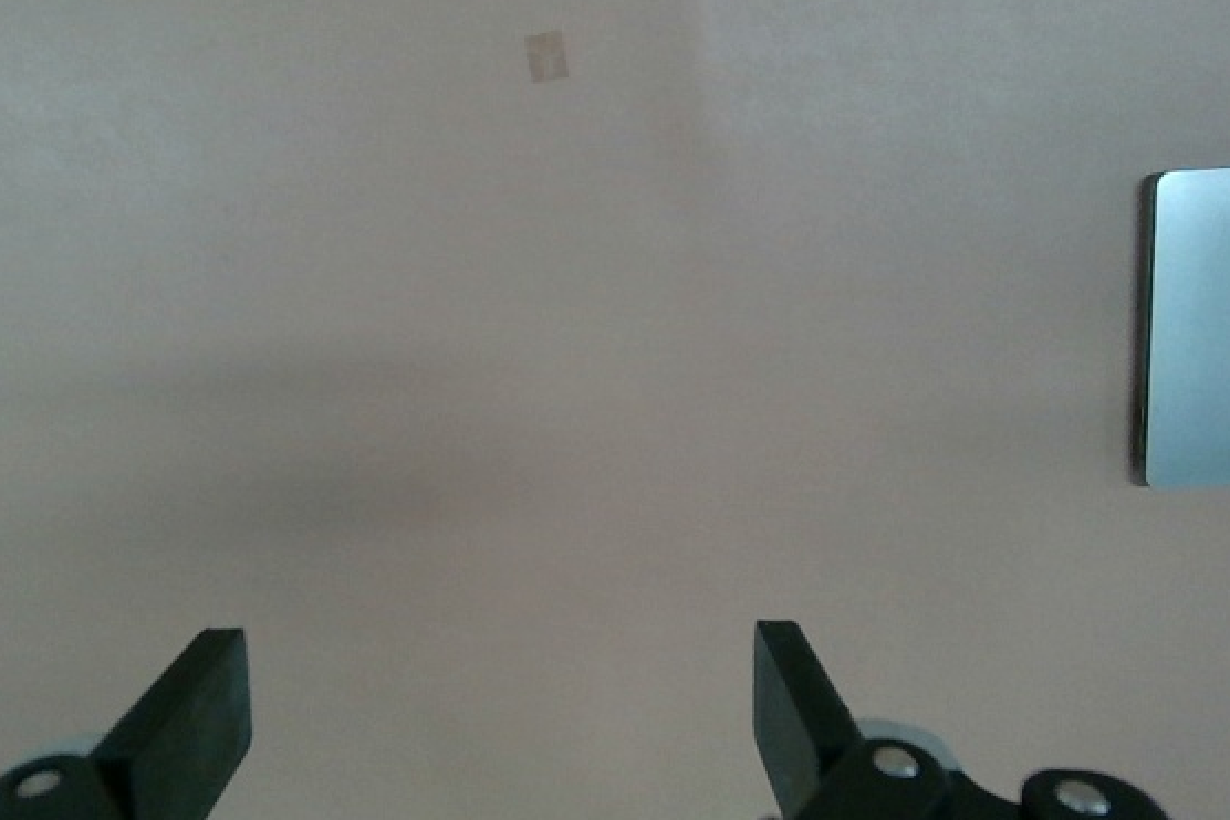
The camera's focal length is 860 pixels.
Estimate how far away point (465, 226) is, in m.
0.563
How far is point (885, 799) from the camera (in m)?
0.097
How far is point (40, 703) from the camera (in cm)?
62.4
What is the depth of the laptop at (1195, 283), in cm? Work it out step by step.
Real size ≈ 20.9 cm
Edges: (1195, 171), (1195, 487)
Size in pixels = 487 - 171 = 316 px
Depth = focal length · real size / size in pixels = 860 · 20.9 / 316 = 56.9 cm
